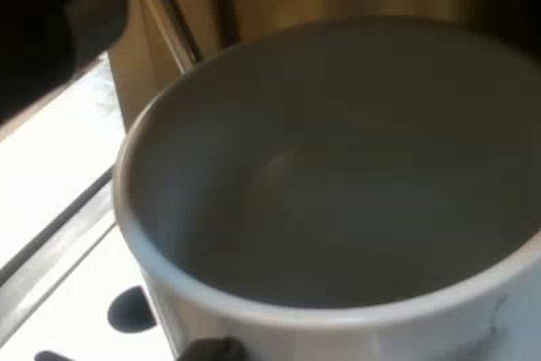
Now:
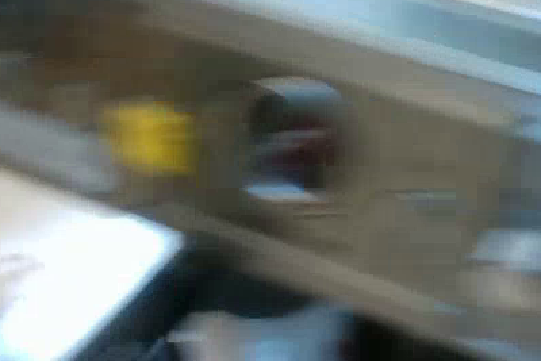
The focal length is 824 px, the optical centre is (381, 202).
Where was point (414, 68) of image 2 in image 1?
out of view
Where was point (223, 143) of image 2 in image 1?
out of view
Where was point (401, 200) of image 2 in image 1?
out of view
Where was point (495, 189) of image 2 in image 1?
out of view
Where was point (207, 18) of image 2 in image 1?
out of view
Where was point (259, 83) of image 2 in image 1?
out of view
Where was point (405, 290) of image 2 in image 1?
out of view
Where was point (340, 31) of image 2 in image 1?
out of view
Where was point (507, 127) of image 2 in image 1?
out of view
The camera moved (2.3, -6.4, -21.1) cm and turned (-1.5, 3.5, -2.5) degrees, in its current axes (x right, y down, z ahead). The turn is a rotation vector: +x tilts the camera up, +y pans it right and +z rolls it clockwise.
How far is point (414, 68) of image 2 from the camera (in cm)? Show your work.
Same point in image 1: out of view, so can't triangulate
Estimated depth ≈ 19.3 cm
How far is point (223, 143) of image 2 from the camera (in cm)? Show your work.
Same point in image 1: out of view, so can't triangulate
Estimated depth ≈ 23.1 cm
